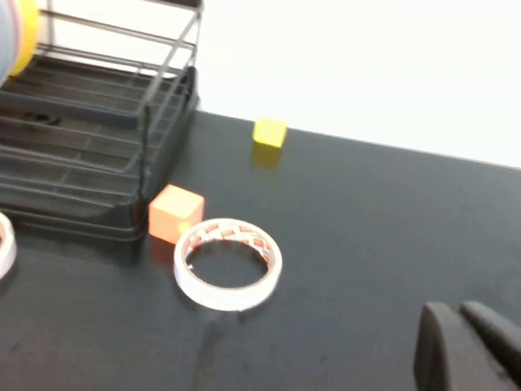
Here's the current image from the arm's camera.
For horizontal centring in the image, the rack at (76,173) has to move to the right.
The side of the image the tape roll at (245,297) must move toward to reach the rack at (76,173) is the left.
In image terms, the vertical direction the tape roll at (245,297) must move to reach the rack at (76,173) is up.
